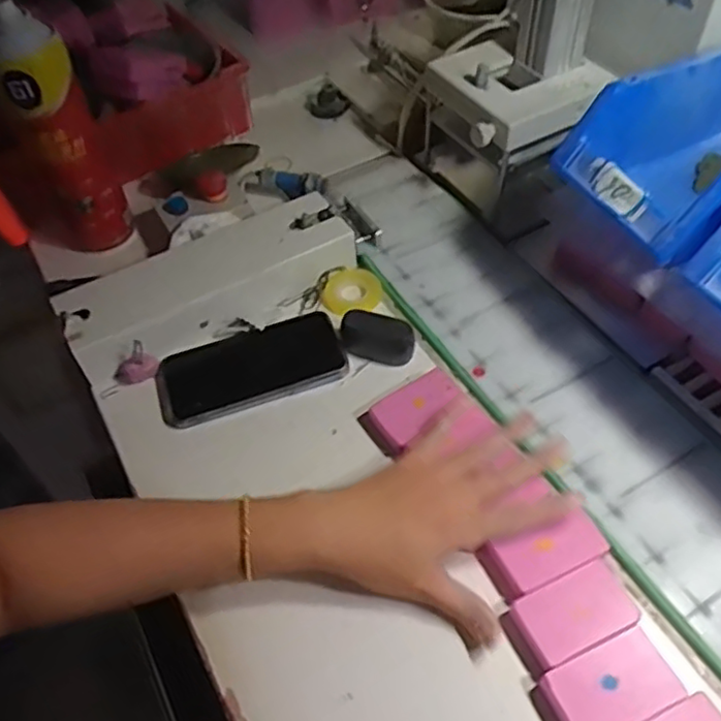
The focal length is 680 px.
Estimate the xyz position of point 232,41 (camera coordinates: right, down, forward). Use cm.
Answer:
(-15.8, -39.4, 83.9)

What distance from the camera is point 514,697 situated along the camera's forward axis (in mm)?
402

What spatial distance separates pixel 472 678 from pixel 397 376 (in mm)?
233

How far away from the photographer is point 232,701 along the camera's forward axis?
407mm

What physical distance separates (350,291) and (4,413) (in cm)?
57.2

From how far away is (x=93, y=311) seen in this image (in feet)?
1.858

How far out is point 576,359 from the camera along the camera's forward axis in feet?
1.810

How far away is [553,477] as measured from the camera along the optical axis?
0.452 meters

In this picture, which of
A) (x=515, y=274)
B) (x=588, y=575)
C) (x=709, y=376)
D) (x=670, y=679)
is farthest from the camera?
(x=515, y=274)

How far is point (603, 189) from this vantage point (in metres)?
0.466

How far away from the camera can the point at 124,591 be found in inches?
16.26

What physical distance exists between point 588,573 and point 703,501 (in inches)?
4.18

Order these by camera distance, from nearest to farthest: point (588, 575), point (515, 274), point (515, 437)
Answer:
point (588, 575), point (515, 437), point (515, 274)

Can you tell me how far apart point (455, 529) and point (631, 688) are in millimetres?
131

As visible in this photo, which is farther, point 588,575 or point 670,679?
point 588,575

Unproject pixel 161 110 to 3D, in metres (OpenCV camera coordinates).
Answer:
(-0.212, -0.267, 0.724)

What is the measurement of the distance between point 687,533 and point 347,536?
0.227m

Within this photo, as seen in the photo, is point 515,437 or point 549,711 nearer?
point 549,711

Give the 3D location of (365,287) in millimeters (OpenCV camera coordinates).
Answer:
(4, -66, 611)

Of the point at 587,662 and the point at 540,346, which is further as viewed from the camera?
the point at 540,346

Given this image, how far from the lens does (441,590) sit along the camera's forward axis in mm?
425

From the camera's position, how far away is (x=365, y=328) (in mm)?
549

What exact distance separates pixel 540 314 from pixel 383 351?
0.145 meters
